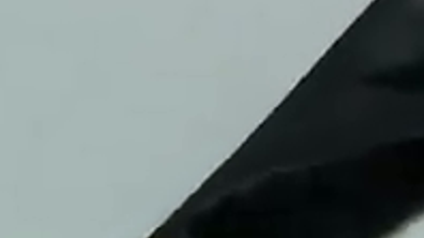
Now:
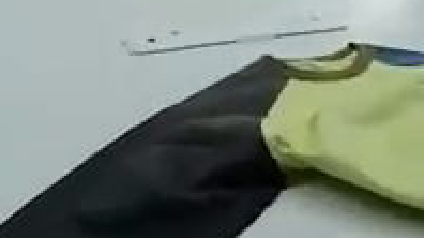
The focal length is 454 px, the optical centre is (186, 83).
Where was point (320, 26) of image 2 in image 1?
out of view
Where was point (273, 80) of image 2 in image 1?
out of view
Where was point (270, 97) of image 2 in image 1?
out of view
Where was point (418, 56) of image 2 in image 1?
out of view
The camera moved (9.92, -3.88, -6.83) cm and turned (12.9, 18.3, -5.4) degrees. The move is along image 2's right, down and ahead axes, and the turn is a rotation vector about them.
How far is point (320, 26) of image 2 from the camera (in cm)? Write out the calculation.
In image 1: out of view, so can't triangulate
Depth by eye ≈ 58.6 cm
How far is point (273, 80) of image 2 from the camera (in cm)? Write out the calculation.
In image 1: out of view, so can't triangulate
Depth by eye ≈ 44.4 cm
